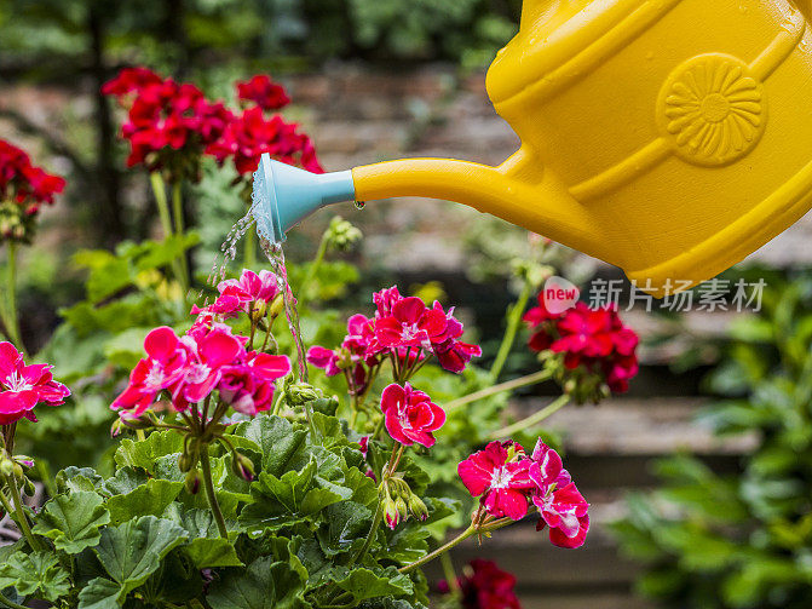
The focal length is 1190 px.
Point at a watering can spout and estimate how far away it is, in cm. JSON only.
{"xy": [433, 183], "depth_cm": 66.2}
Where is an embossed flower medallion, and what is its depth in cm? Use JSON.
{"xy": [713, 109], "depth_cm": 62.1}
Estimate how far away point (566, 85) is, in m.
0.620
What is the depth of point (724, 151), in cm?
62.5
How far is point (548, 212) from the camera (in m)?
0.665
